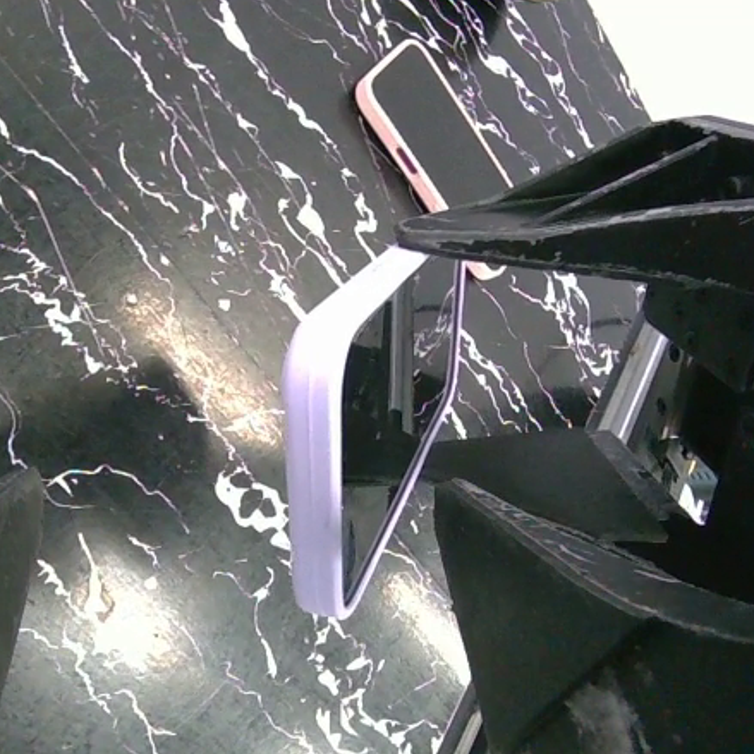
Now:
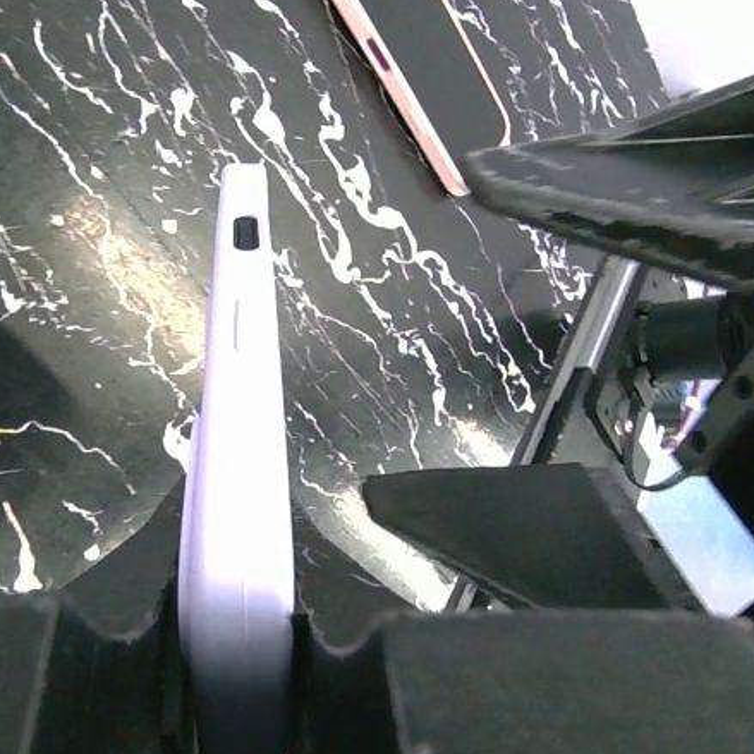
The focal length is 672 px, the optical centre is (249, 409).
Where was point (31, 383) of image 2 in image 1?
[105, 433]
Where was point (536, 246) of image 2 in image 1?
[561, 325]
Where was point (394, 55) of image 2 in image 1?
[420, 161]
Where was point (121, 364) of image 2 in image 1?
[180, 420]
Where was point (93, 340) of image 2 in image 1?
[158, 399]
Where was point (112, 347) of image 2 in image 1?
[173, 405]
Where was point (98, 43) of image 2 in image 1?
[169, 158]
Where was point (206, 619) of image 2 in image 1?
moved
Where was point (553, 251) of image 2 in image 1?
[578, 330]
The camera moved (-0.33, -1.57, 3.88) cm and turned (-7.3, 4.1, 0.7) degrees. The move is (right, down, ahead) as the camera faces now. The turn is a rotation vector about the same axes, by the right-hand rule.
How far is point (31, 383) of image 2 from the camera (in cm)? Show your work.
In image 1: (105, 433)
Lens distortion: small
With the camera's turn undone = (105, 433) rotated by (7.3, -4.1, -0.7) degrees = (53, 349)
Disparity in y = 349 − 383 = -34 px
Pixels from centre = 349 − 409 = -60 px
Depth = (focal length × move down − pixels from centre × move ahead) / disparity = (672 × (-1.57) − (-60) × 3.88) / (-34) = (-1055.04 − (-232.8)) / (-34) = -822.24 / (-34) = 24.2 cm
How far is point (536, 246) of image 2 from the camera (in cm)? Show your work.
In image 1: (561, 325)
Lens distortion: small
With the camera's turn undone = (561, 325) rotated by (7.3, -4.1, -0.7) degrees = (509, 237)
Disparity in x = 509 − 536 = -27 px
Pixels from centre = 509 − 249 = 260 px
Depth = (focal length × move right − pixels from centre × move ahead) / disparity = (672 × (-0.33) − 260 × 3.88) / (-27) = (-221.76 − 1008.8) / (-27) = -1230.56 / (-27) = 45.6 cm
